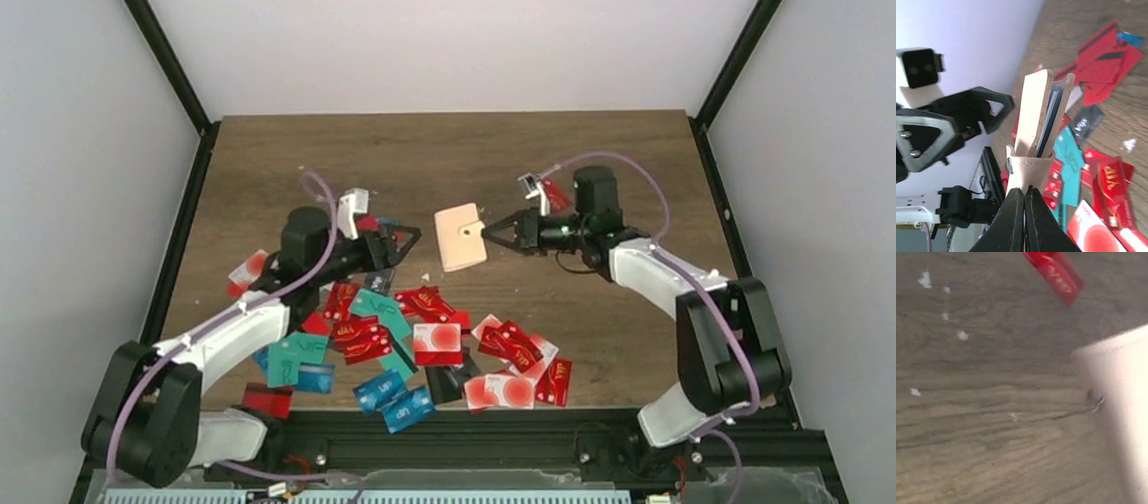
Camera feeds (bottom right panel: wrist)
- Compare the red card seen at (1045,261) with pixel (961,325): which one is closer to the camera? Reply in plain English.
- Looking at the red card seen at (1045,261) and pixel (961,325), the camera sits closer to pixel (961,325).
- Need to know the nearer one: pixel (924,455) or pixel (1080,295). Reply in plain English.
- Of pixel (924,455) and pixel (1080,295), the shallower in depth is pixel (924,455).
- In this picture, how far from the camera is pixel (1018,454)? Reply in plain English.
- The z-distance from the camera to pixel (1018,454) is 33.8 centimetres.
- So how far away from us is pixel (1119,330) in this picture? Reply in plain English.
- Pixel (1119,330) lies at roughly 50.1 centimetres from the camera.
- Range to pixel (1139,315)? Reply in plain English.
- The image puts pixel (1139,315) at a depth of 54.7 centimetres.
